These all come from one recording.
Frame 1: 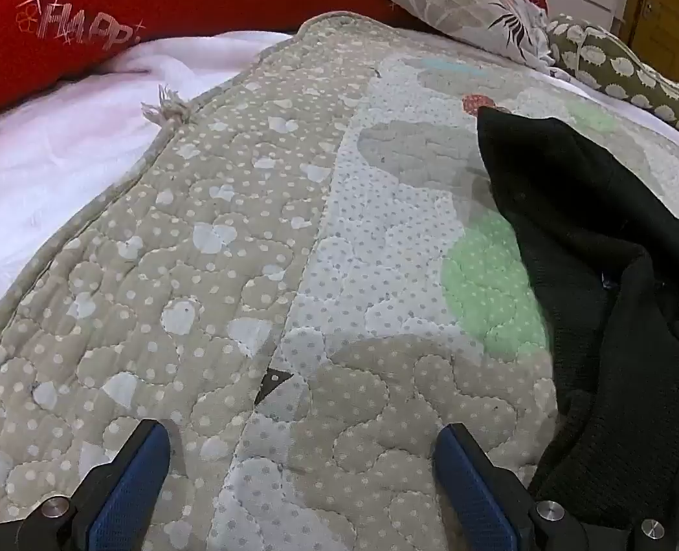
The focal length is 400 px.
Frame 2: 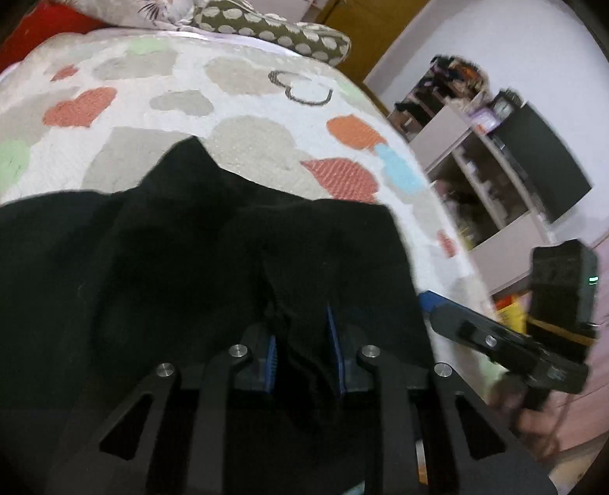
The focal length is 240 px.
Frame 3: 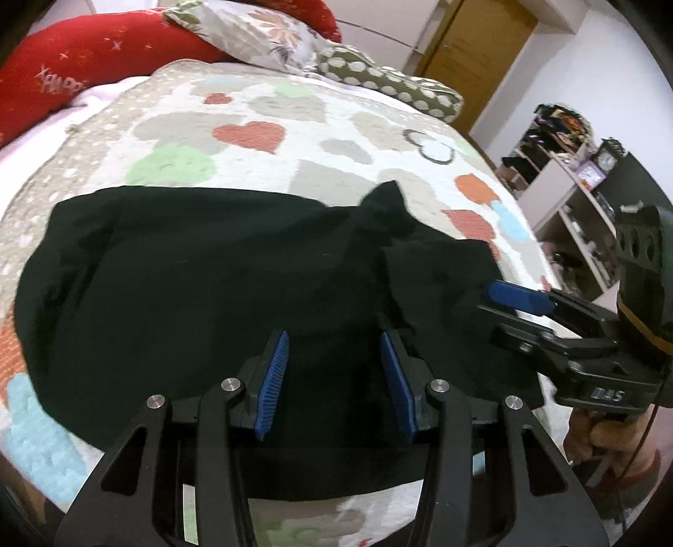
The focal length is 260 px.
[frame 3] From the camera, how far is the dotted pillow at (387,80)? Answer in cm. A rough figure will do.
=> The photo places the dotted pillow at (387,80) at a depth of 52 cm.
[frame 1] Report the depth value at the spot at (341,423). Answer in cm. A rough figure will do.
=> The distance between the lens and the spot at (341,423) is 11 cm.
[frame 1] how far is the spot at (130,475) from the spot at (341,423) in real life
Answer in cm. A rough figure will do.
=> The vector from the spot at (341,423) to the spot at (130,475) has a length of 6 cm.
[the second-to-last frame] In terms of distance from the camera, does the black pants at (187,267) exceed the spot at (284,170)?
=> No.
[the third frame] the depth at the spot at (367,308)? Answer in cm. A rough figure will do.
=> The spot at (367,308) lies at roughly 15 cm from the camera.
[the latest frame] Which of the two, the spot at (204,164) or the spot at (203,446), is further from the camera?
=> Of the spot at (204,164) and the spot at (203,446), the more distant from the viewpoint is the spot at (204,164).
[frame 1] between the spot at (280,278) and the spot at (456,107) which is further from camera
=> Of the spot at (280,278) and the spot at (456,107), the camera is farther from the spot at (456,107).
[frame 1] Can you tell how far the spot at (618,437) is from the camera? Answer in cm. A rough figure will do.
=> The distance from the camera to the spot at (618,437) is 8 cm.
